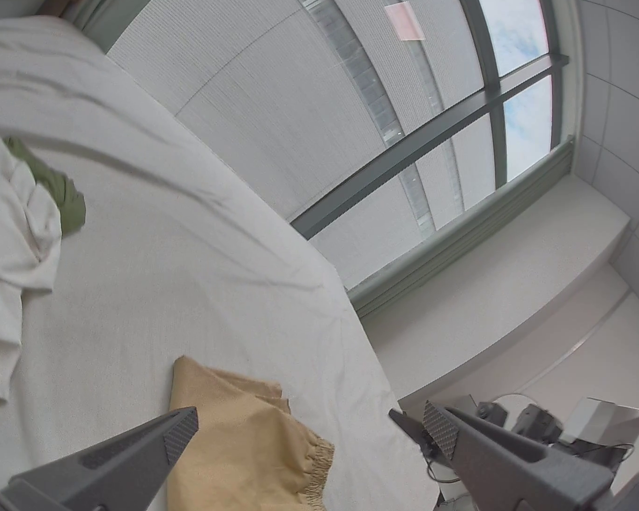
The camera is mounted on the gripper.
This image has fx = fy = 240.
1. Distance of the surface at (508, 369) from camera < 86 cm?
nope
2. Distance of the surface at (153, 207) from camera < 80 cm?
yep
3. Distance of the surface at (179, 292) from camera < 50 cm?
yep
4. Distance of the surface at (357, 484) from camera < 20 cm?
nope
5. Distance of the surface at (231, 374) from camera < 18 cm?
nope
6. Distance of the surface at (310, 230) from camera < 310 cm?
yep
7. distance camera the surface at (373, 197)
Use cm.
about 147.6 cm
